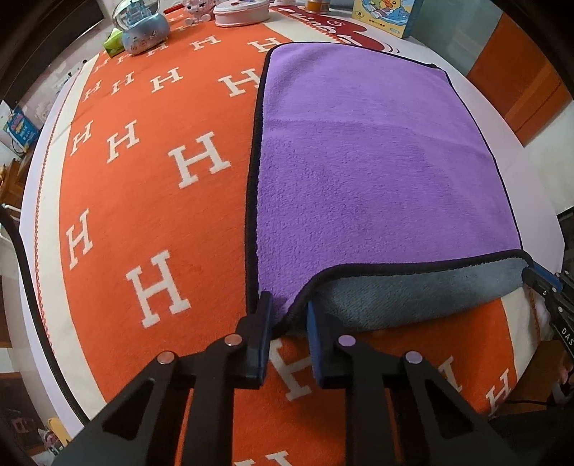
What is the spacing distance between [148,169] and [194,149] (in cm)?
4.8

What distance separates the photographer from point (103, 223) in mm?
151

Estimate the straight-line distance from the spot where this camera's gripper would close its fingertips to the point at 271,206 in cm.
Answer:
6.3

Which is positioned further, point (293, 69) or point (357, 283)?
point (293, 69)

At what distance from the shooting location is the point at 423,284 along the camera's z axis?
0.405 feet

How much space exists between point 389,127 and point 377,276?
14.0 cm

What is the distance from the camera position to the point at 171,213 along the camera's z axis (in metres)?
0.15

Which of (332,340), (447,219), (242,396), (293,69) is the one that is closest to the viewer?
(332,340)

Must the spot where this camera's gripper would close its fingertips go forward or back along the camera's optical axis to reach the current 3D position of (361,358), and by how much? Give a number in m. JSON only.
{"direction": "back", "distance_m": 0.064}

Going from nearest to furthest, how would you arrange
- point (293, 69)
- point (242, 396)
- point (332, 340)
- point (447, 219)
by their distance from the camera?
point (332, 340) < point (242, 396) < point (447, 219) < point (293, 69)

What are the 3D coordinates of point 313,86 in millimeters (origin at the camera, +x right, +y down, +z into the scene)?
(27, -156, 179)

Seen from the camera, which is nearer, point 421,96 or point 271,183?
point 271,183

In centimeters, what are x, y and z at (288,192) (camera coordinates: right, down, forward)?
(0.1, -3.5, 15.0)

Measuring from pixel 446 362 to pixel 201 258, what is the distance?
207 mm

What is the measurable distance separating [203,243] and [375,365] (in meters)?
0.13

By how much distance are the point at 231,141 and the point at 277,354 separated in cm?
16.7

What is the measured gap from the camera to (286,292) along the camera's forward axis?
5.28 inches

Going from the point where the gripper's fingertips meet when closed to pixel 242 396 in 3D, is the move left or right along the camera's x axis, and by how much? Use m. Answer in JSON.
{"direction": "left", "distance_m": 0.029}

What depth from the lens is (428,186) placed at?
154mm

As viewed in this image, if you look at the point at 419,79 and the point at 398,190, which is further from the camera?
the point at 419,79

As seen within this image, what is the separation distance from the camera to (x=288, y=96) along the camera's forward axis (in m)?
0.17

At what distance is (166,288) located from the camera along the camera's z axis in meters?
0.14

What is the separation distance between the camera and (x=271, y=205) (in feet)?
0.48

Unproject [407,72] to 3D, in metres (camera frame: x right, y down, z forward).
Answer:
(0.167, -0.236, 0.201)

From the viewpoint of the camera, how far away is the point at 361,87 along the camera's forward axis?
18.2 centimetres

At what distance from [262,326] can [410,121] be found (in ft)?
0.74

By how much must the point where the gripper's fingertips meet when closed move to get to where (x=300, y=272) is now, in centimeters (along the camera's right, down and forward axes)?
(0.9, -1.6, 0.6)
